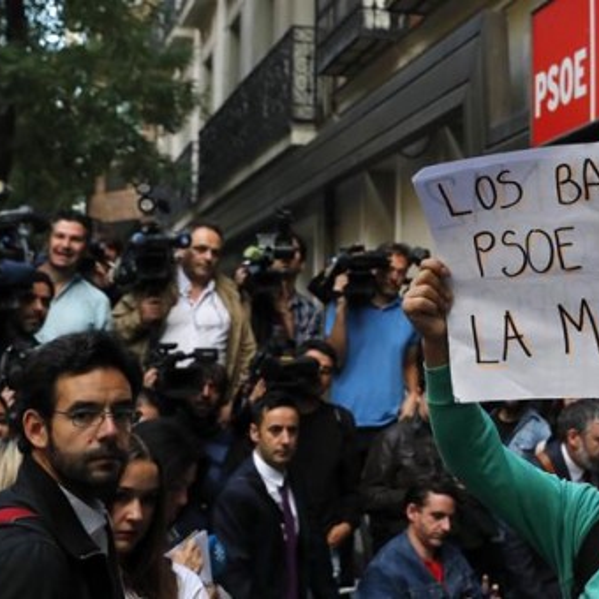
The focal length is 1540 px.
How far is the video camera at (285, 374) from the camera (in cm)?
735.2
